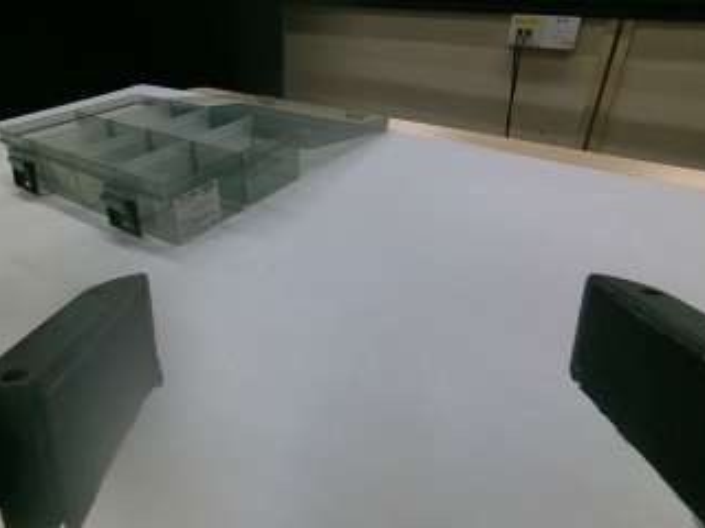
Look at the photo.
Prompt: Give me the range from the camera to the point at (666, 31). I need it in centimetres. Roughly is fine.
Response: 121 centimetres.

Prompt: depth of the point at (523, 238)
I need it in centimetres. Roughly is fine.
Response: Depth: 30 centimetres.

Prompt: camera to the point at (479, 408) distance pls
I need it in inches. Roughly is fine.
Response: The depth is 7 inches.

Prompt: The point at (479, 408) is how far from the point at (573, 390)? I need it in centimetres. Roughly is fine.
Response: Somewhere around 4 centimetres.

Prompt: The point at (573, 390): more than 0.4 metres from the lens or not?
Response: No.

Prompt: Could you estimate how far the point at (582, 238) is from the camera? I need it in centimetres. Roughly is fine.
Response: 30 centimetres or so.

